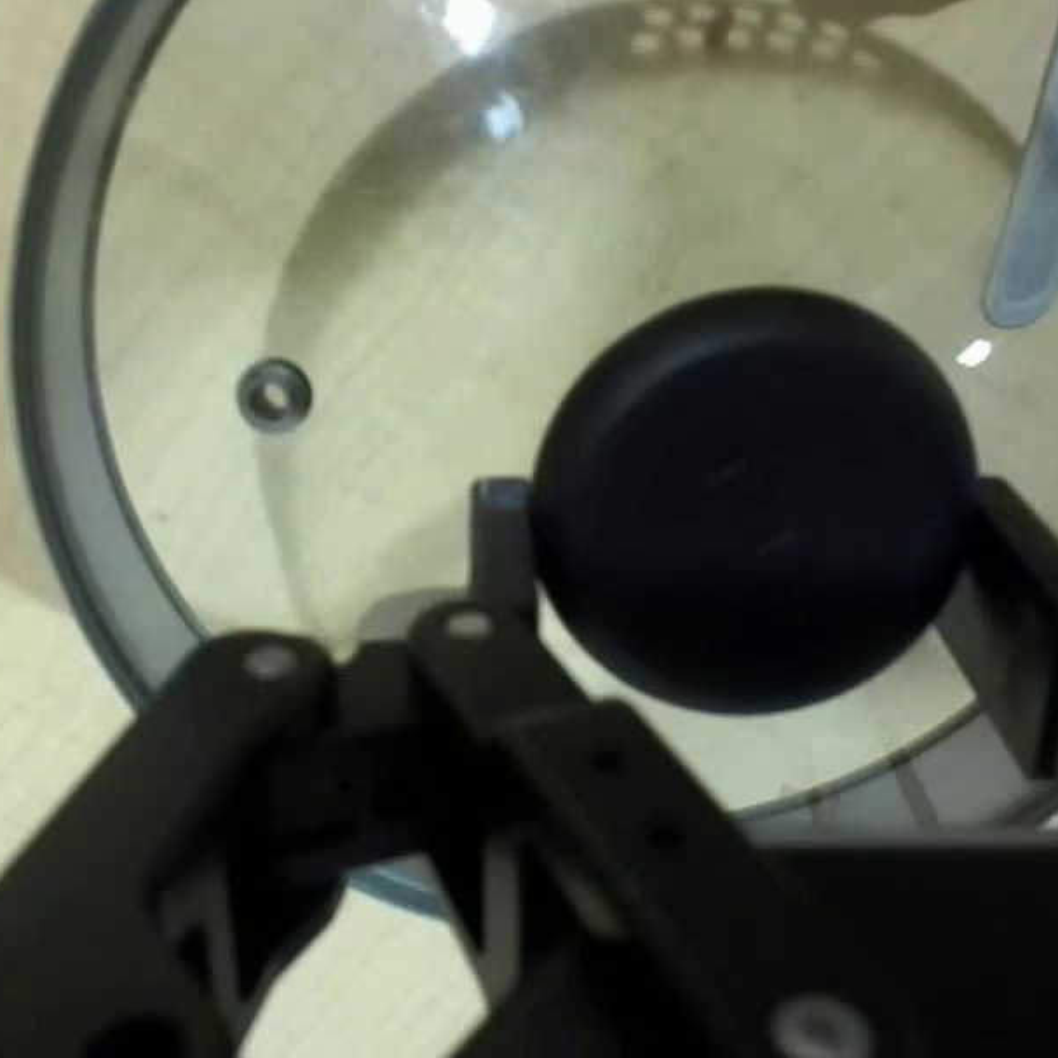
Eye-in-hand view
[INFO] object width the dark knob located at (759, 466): 5.3 centimetres
